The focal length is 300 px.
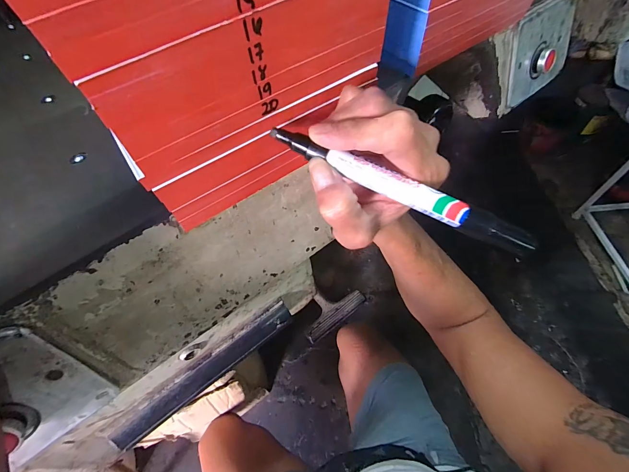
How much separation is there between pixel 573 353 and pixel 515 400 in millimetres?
959

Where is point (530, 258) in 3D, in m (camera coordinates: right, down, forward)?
(0.787, 0.081, 1.105)

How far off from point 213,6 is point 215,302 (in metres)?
0.208

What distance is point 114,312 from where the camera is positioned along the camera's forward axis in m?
0.213

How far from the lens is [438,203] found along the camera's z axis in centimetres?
16.9

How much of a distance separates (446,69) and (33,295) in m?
0.448

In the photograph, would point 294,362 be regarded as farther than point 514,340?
Yes

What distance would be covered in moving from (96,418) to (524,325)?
1.185 m

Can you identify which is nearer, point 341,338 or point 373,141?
point 373,141

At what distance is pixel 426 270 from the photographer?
309mm

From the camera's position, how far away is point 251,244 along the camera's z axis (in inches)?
10.13

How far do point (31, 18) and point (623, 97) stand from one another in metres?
1.808

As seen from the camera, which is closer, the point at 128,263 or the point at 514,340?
the point at 128,263

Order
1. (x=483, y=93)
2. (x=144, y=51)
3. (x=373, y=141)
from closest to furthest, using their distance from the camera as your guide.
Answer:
1. (x=144, y=51)
2. (x=373, y=141)
3. (x=483, y=93)

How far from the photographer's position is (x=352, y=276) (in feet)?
3.529

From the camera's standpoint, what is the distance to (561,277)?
42.19 inches

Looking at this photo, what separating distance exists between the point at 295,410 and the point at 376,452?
1.335 ft

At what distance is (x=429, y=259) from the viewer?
0.307m

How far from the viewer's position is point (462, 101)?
0.397 meters

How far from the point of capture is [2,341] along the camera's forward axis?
7.05 inches

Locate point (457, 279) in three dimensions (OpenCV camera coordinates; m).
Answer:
(0.161, 0.049, 0.340)

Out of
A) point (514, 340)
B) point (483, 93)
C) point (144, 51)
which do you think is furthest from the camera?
point (483, 93)

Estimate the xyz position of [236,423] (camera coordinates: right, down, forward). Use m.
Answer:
(-0.176, 0.422, 0.680)
